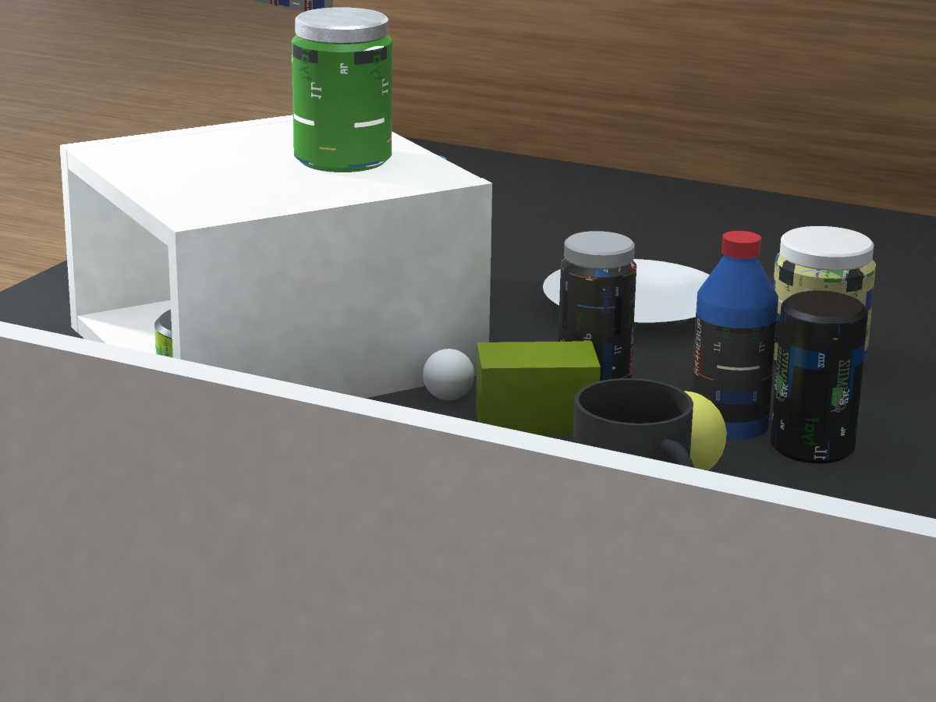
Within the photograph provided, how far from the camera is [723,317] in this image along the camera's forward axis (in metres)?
1.554

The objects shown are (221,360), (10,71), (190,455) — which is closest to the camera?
(190,455)

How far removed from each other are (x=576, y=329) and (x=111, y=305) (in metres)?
0.440

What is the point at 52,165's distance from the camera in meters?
4.551

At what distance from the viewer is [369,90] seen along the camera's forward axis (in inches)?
64.86

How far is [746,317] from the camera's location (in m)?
1.551

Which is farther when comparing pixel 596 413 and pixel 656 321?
pixel 656 321

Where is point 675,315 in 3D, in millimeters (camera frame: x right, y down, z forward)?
(192, -33, 1836)

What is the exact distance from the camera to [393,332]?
1.649 m

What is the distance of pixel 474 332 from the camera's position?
1.690 meters

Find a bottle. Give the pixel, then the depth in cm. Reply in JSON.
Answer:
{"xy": [736, 338], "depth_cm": 155.7}

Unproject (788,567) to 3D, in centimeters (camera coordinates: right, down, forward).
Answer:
(16.2, 10.9, 100.6)

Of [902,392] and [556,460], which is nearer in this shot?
[556,460]

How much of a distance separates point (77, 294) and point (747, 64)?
0.810 m

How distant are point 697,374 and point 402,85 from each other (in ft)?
2.927

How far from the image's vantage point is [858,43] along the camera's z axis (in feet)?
6.927

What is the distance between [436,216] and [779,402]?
0.318 metres

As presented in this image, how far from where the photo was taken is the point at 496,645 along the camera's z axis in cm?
110.4

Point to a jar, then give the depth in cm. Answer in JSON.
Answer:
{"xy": [600, 298], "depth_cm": 161.5}
